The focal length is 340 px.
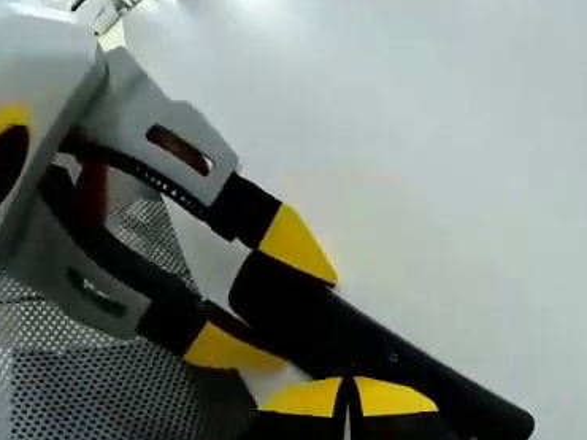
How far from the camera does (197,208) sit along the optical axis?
12.5 cm

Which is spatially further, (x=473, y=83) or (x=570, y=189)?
(x=473, y=83)

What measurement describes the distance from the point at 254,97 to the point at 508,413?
9.45 inches

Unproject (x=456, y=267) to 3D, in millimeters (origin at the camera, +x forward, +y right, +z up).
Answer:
(134, 71, -21)

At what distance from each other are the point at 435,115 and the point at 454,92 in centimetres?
2.1

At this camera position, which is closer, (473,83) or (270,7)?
(473,83)

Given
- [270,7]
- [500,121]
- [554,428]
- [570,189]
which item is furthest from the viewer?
[270,7]

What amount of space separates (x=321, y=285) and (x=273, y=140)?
10.1 centimetres

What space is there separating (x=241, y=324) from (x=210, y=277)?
0.041 meters

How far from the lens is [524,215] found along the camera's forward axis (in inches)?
5.03

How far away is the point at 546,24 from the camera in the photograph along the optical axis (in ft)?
0.525

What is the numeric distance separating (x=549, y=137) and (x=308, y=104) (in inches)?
5.78

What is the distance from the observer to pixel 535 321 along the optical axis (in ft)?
0.359

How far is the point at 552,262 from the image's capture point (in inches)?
4.51

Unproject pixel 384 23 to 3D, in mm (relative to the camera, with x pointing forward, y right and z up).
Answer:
(215, 63, 150)

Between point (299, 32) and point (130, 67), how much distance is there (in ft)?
0.631

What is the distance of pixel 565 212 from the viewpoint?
0.119m

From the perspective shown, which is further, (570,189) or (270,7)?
(270,7)

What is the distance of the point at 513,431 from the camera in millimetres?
89

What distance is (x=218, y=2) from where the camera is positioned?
349 mm

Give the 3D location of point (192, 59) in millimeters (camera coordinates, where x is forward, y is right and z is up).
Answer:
(300, -106, 159)

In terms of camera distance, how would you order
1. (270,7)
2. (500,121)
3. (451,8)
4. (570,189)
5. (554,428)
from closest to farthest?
(554,428), (570,189), (500,121), (451,8), (270,7)

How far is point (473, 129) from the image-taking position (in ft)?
0.507
